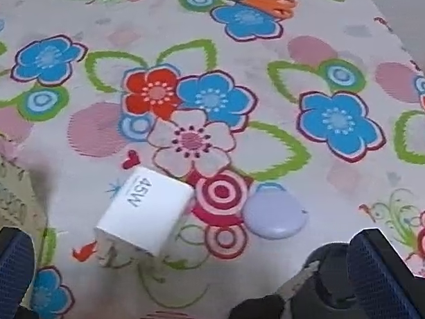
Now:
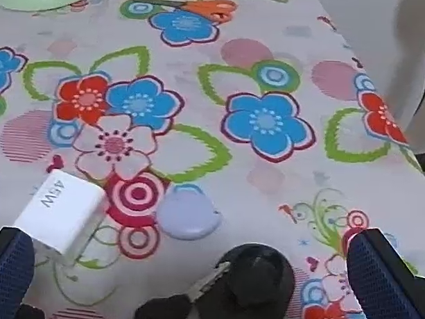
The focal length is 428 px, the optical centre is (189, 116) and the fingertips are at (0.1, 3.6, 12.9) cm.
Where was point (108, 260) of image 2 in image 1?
[196, 260]
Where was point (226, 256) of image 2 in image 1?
[313, 256]
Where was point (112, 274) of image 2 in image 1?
[201, 275]
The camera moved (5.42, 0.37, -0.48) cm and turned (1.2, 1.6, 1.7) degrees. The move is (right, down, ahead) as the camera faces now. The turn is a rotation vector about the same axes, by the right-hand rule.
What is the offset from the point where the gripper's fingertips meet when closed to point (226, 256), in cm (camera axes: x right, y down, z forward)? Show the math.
In image 1: (313, 256)
Lens distortion: too large to triangulate
Estimated depth ≈ 27.1 cm
Right of the camera ≈ 2.4 cm
Down from the camera ≈ 9.2 cm
Offset = (right, down, depth) - fingertips = (2.4, 9.2, 27.1) - (0.1, 3.6, 12.9) = (2.3, 5.6, 14.2) cm
Would the fingertips close on that exact spot? no
